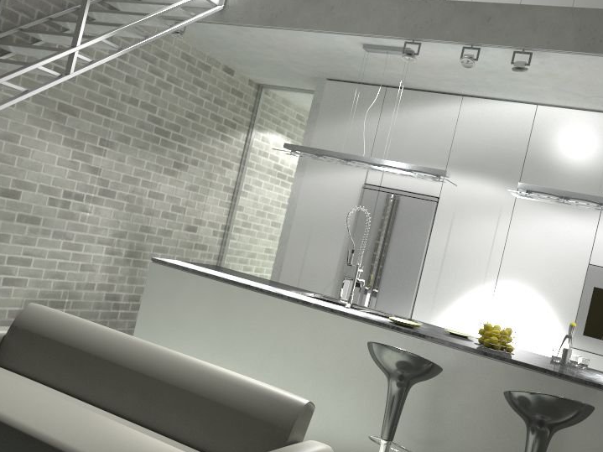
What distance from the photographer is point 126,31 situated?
554 centimetres

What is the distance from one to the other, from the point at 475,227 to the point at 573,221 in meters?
0.82

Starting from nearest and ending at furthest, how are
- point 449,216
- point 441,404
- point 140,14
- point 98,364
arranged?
point 98,364
point 441,404
point 140,14
point 449,216

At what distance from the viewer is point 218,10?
20.3ft

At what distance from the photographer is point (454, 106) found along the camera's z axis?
6.80 metres

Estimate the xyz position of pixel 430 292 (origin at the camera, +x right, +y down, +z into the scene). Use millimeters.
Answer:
(1163, 597, 6694)

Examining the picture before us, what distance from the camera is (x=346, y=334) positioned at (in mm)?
4966

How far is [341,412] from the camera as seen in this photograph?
4.92 meters

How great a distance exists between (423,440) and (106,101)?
3977mm

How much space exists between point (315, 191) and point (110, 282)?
7.09 ft

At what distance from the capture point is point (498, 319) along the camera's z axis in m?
6.39

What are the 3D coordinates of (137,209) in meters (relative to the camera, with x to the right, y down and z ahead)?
(-1.59, -0.16, 7.19)

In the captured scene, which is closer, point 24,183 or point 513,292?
point 24,183

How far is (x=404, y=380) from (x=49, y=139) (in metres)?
3.61

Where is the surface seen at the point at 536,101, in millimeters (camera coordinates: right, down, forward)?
(2025, -1077, 6407)

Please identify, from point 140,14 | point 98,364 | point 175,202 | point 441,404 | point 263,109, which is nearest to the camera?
point 98,364

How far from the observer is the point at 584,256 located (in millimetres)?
6132

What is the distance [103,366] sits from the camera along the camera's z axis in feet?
12.1

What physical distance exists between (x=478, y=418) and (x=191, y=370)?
193 centimetres

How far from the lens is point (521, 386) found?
4.42 m

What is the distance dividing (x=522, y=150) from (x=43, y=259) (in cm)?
422

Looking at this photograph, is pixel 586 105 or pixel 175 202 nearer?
pixel 586 105

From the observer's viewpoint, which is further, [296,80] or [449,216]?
[296,80]
